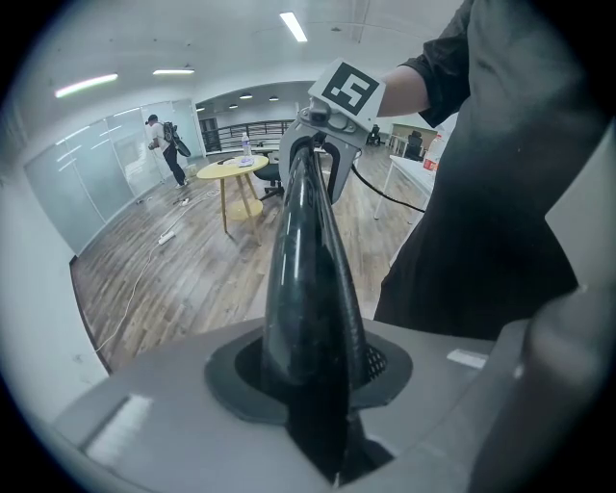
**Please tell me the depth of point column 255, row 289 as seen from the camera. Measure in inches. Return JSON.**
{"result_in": 40.7}

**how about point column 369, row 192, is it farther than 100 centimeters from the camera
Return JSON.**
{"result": true}

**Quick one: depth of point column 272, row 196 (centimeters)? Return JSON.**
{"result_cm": 202.2}

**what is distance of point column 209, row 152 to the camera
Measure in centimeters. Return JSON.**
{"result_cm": 438.9}

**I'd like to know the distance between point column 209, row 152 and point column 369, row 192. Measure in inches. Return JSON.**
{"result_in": 228.4}

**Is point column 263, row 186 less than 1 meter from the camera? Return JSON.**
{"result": false}

